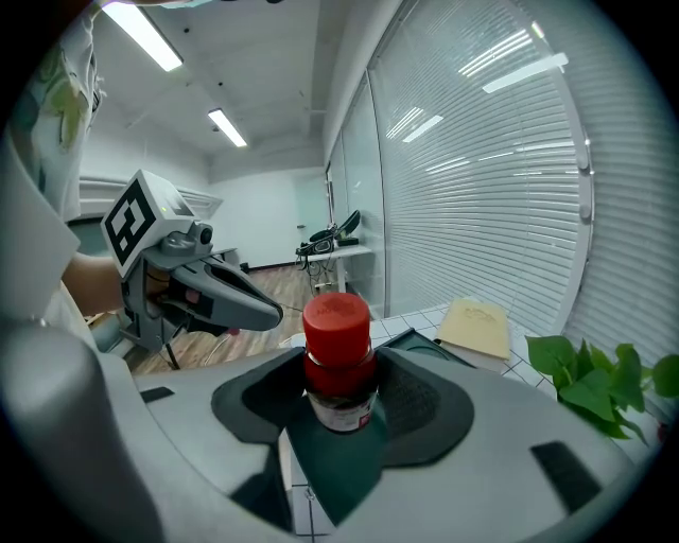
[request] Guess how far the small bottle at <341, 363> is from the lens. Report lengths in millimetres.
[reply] 68 millimetres
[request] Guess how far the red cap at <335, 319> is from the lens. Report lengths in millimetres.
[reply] 68 millimetres
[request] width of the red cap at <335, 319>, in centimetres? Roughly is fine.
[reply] 3 centimetres
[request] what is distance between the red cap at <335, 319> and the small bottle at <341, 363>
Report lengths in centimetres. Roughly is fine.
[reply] 2 centimetres
